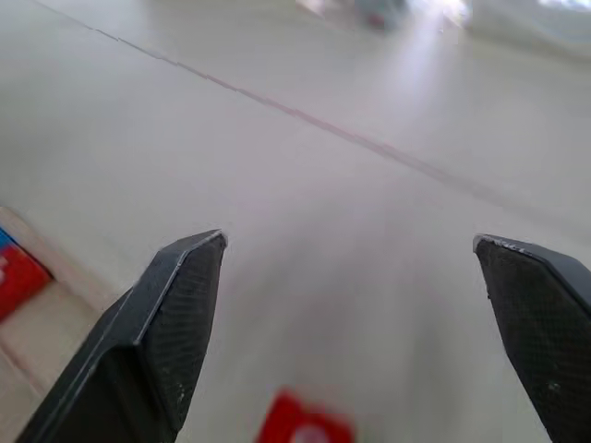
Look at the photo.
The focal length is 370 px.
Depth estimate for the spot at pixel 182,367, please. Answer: 7.1 cm
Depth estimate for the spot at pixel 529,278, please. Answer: 7.6 cm
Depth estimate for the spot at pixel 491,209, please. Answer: 18.7 cm
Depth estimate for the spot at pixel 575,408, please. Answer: 6.3 cm
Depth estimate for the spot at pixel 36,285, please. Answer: 16.8 cm
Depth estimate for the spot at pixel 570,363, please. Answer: 6.4 cm
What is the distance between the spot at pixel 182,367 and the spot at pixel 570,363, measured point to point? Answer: 7.1 cm
